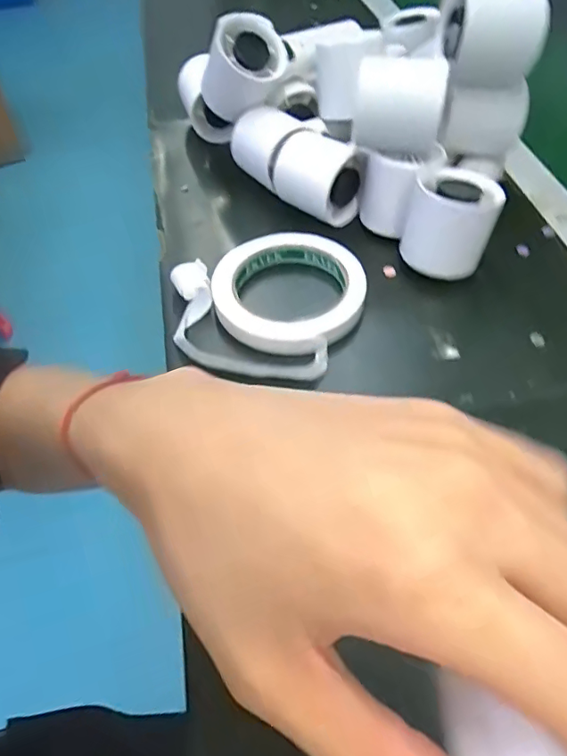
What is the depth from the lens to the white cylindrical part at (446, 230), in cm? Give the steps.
Edges: (470, 170), (429, 277)
True size across the view ≈ 8.2 cm
Size in pixels = √((470 - 429)² + (277 - 170)²) = 115 px
Focal length ≈ 530 px
Depth = focal length · true size / size in pixels = 530 · 8.2 / 115 = 37.8 cm
